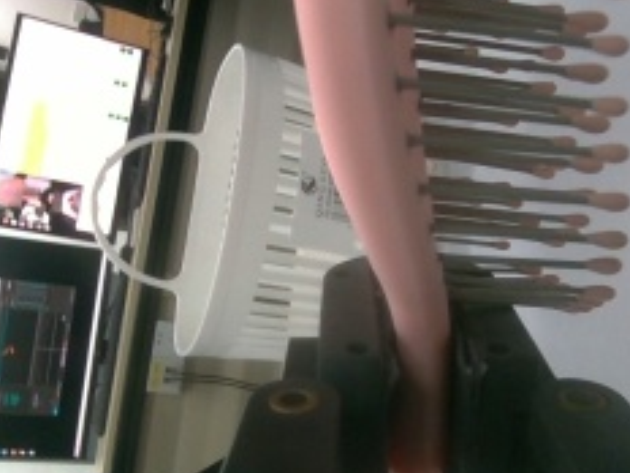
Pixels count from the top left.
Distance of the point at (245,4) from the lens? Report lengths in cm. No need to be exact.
161 centimetres.
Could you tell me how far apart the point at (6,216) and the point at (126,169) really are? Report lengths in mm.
343 millimetres.
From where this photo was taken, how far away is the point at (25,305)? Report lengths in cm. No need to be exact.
168 centimetres.
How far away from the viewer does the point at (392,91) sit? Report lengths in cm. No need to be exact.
7 centimetres.
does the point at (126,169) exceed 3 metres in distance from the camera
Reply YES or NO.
NO.
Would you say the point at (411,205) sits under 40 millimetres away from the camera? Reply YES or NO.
NO.
